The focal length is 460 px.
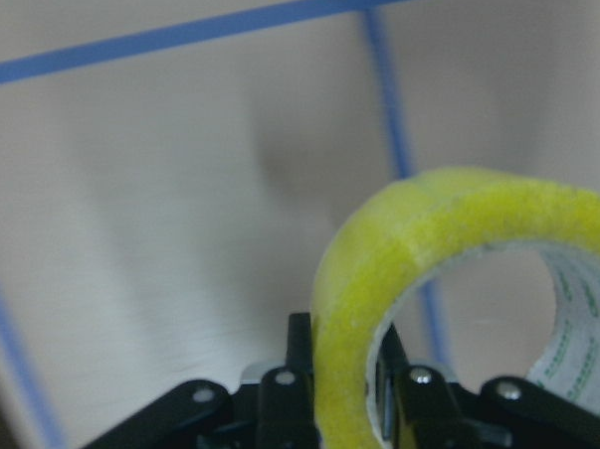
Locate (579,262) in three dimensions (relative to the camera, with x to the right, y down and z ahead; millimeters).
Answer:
(85, 12, 140)

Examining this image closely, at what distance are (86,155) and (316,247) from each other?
12.5 cm

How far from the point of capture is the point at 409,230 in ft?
0.405

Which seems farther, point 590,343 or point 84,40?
point 84,40

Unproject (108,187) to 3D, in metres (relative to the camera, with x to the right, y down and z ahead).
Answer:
(-0.096, -0.019, 0.233)

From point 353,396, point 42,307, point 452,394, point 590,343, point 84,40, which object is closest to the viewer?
point 452,394

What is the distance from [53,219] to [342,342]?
176 millimetres

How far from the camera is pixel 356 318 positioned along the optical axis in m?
0.128

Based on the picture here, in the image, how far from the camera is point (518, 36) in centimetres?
23.4

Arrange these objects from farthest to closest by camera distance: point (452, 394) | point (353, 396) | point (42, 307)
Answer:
point (42, 307) > point (353, 396) > point (452, 394)

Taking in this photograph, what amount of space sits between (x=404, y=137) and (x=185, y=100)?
0.112m

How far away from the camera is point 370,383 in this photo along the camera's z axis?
132 mm

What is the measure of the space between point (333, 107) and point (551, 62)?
11.5 cm

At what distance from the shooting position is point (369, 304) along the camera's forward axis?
12.7 centimetres

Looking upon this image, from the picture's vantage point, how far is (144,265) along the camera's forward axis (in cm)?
24.2

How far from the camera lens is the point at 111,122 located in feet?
0.749

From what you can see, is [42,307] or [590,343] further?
[42,307]

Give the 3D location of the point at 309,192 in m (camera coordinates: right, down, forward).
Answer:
(0.005, -0.017, 0.240)

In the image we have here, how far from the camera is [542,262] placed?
0.833 feet

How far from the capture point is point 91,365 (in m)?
0.249

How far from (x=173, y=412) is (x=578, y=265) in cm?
12.6

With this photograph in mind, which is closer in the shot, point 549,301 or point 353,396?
point 353,396

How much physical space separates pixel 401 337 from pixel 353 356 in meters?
0.135
